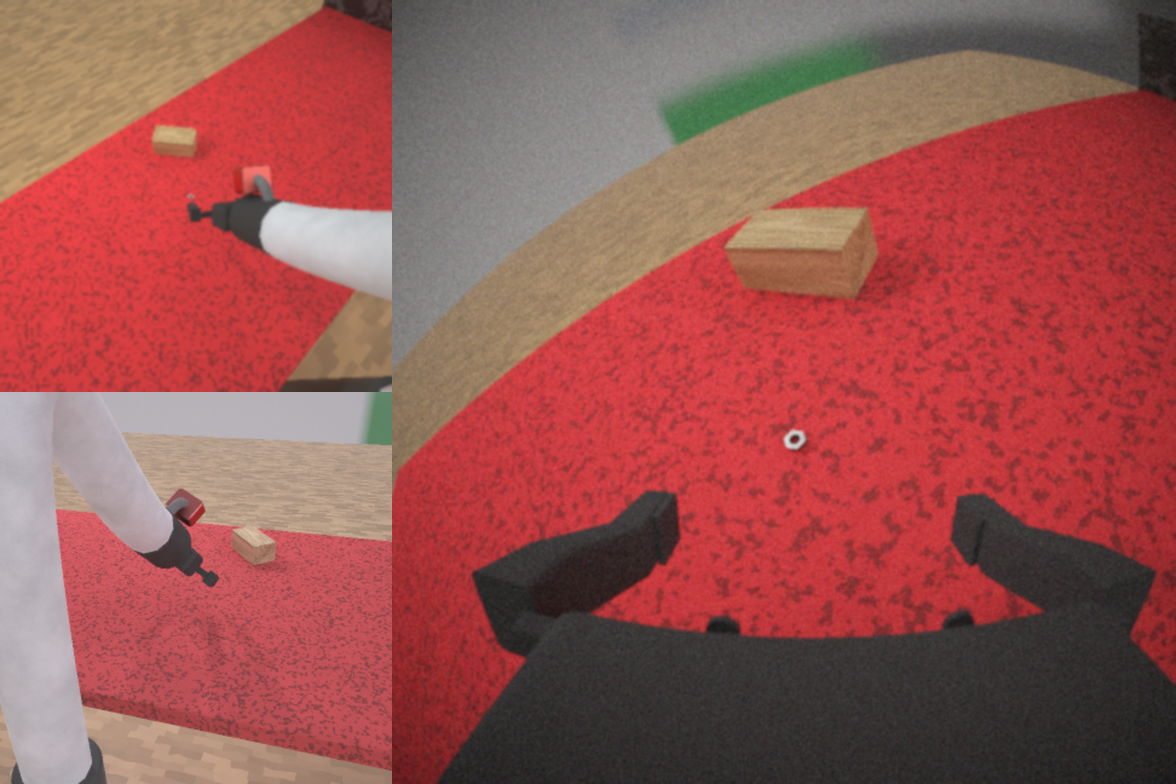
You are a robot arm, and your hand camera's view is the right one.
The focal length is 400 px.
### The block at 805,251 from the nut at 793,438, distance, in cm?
about 11.5 centimeters

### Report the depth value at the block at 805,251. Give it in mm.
about 238 millimeters

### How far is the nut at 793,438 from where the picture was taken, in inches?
about 8.0 inches

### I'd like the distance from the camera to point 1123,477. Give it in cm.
about 13.3 centimeters

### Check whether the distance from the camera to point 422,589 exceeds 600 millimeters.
no

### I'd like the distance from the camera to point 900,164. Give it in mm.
about 354 millimeters

